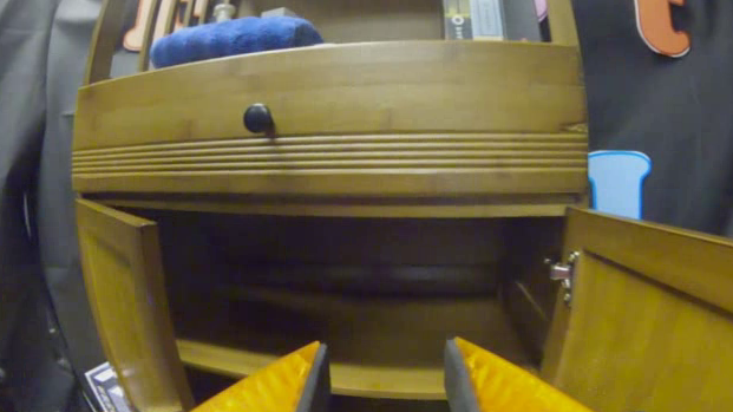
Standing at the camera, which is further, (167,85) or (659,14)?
(659,14)

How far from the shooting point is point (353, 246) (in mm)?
677

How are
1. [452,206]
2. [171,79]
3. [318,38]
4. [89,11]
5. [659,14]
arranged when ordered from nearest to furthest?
[452,206] < [171,79] < [318,38] < [659,14] < [89,11]

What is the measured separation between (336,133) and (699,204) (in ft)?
2.473

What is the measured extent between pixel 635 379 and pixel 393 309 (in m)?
0.413

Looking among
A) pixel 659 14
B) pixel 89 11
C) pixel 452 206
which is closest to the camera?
pixel 452 206

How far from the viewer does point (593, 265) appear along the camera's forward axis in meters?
0.220

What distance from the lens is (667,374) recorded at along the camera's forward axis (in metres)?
0.121

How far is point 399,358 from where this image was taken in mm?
395

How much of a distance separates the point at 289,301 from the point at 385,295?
0.514 ft

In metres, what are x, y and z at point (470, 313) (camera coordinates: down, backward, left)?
(0.178, -0.518, -0.149)

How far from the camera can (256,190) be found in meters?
0.312

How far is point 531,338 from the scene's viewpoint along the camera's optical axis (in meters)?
0.371

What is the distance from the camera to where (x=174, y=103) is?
1.084ft

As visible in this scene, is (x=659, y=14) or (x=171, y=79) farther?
(x=659, y=14)

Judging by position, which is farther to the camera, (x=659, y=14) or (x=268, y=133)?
(x=659, y=14)

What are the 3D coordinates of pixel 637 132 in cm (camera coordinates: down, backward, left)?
(-15.6, -59.5, -53.0)

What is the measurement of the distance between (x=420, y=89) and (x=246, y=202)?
18.6 cm

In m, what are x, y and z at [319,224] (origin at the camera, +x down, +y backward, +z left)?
(0.040, -0.691, 0.086)

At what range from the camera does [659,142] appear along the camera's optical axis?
22.94 inches

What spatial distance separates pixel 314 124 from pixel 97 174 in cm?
27.5

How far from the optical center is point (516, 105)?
26.3cm

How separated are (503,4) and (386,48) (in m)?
0.199
